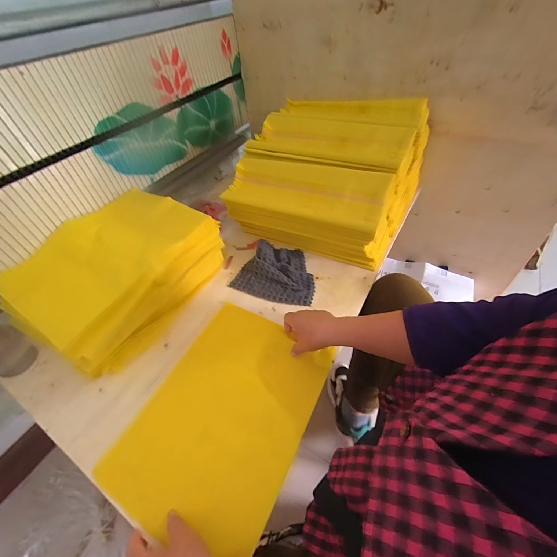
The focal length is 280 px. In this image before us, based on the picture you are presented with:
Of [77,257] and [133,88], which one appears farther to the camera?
[133,88]

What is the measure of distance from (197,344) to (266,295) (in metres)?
0.180

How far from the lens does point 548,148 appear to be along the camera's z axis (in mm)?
657

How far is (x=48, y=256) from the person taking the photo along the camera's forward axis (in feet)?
1.877

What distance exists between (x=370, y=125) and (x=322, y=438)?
84.0cm

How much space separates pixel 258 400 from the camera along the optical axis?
47.6cm

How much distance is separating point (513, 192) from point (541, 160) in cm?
9.4

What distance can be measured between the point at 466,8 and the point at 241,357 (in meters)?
0.870

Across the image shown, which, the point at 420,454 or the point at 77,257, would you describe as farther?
the point at 77,257

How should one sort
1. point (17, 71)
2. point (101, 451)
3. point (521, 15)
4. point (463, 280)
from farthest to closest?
point (463, 280) → point (521, 15) → point (17, 71) → point (101, 451)

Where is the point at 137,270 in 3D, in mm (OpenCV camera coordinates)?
(-269, -16, 537)

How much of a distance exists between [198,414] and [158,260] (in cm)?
29.6

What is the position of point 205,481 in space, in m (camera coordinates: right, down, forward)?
(-0.106, 0.296, 0.406)

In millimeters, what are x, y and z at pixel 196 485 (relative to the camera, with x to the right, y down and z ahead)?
(-118, 300, 402)

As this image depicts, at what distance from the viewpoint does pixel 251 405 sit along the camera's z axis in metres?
0.472

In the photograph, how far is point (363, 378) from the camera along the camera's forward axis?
64.9cm

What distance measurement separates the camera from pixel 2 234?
55.2 centimetres

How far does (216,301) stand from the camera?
2.053 feet

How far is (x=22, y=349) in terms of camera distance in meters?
0.581

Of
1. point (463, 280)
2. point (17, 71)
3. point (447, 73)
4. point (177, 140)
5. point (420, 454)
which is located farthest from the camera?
point (463, 280)

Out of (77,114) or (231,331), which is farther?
(77,114)

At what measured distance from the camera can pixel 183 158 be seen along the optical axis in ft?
2.767

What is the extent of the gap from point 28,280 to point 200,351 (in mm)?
347
